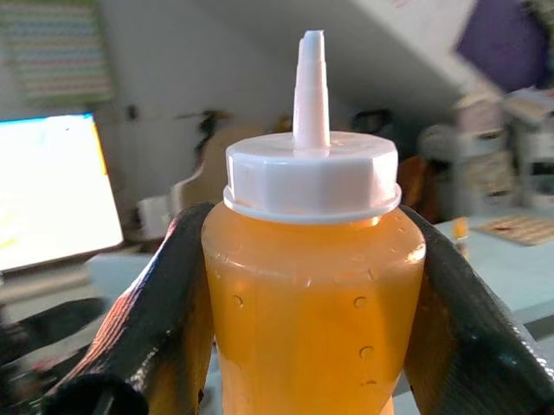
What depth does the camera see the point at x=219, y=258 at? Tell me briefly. It's 6.1 cm away.
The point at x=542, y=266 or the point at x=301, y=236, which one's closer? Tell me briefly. That would be the point at x=301, y=236.
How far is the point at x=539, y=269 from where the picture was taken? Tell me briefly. 85.4 cm.
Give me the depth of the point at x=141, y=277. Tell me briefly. Roughly 6.1 cm from the viewpoint.
